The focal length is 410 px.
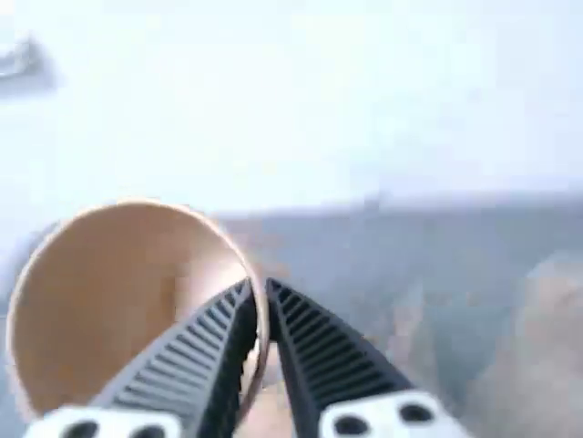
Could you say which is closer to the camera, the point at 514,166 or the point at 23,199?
the point at 514,166

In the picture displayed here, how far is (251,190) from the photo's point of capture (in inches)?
24.40

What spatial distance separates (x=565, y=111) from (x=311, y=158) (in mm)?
303

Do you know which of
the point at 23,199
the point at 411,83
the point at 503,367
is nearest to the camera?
the point at 503,367

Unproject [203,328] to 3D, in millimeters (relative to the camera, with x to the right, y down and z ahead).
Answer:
(-21, 26, 101)

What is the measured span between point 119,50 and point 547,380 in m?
0.559

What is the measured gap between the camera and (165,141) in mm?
581

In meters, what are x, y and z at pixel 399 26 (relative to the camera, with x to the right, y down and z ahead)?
(0.113, -0.202, 0.429)

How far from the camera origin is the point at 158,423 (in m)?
0.070

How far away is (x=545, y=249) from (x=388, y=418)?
0.431 m

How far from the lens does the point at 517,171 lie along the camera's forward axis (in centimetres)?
53.5

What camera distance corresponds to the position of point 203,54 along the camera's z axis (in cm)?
48.3

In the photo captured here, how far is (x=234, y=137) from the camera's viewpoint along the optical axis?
22.07 inches

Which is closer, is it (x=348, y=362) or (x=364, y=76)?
(x=348, y=362)

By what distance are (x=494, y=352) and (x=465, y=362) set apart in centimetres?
2.7

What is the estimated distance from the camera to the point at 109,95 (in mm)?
540

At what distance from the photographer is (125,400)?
0.261 feet
